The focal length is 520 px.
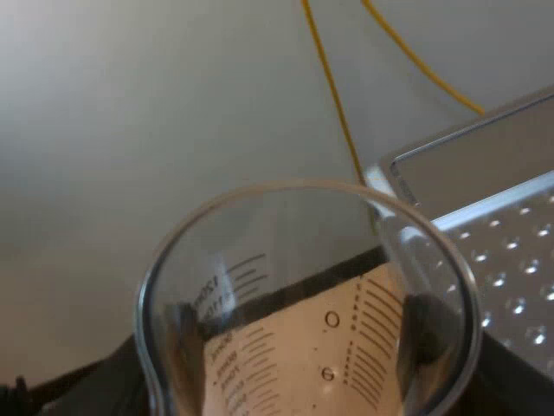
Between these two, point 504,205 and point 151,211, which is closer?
point 504,205

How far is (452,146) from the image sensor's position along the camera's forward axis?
0.33 m

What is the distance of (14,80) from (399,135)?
2.453 ft

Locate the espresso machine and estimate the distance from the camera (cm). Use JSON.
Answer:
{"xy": [501, 277], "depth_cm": 27.3}

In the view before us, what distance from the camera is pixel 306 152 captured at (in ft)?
3.65

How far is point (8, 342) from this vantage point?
4.477 feet

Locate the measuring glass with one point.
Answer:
(303,259)

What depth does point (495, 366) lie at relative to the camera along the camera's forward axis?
8.3 cm

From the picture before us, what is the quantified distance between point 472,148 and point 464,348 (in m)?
0.26

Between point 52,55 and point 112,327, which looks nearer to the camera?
point 52,55

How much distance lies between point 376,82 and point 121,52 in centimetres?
47.9

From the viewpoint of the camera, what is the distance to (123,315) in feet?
4.45

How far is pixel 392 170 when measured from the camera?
34.1cm

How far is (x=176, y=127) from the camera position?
3.351 feet

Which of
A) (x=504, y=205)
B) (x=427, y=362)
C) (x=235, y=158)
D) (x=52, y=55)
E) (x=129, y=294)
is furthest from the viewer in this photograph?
(x=129, y=294)

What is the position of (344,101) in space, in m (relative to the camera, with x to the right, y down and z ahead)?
(0.122, -0.238, 1.049)

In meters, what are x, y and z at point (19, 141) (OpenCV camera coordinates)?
(-0.493, -0.148, 0.987)

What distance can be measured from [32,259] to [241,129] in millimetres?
566

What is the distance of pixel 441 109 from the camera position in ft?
3.64
